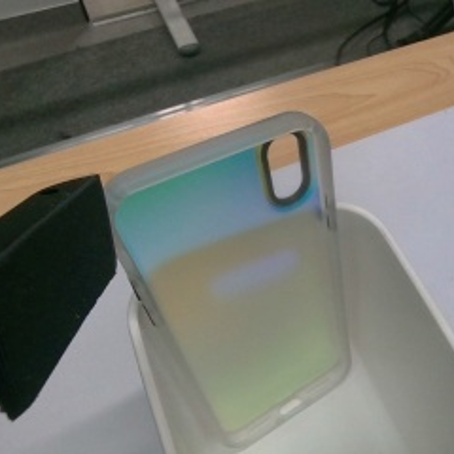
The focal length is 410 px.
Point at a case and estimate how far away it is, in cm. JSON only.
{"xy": [227, 243], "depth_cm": 14.4}
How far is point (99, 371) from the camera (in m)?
0.21
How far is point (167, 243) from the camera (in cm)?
12.8
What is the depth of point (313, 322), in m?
0.19
